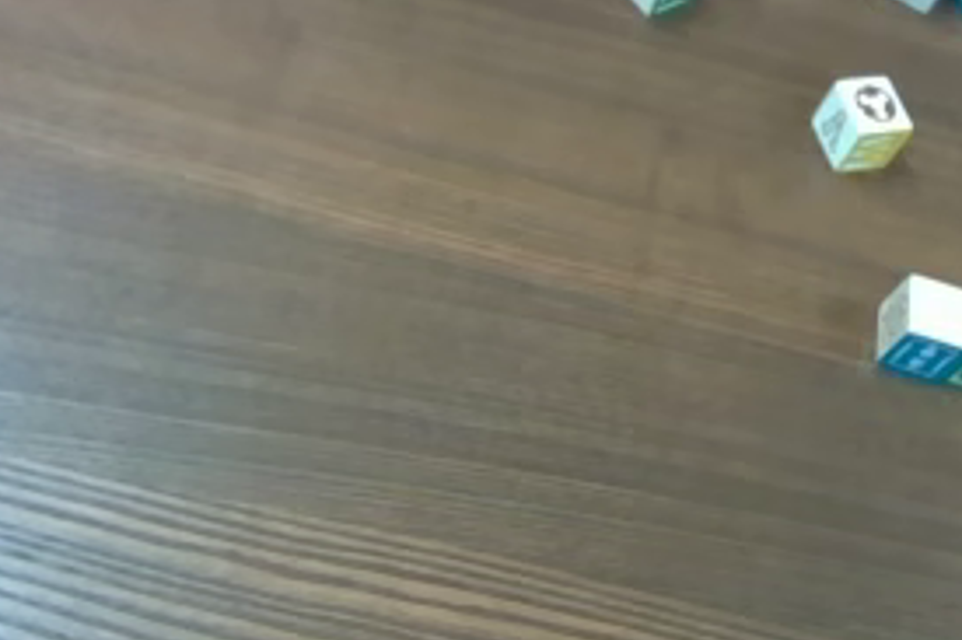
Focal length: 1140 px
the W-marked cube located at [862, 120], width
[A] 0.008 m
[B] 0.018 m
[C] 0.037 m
C
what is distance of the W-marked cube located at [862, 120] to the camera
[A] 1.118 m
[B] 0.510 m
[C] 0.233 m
B
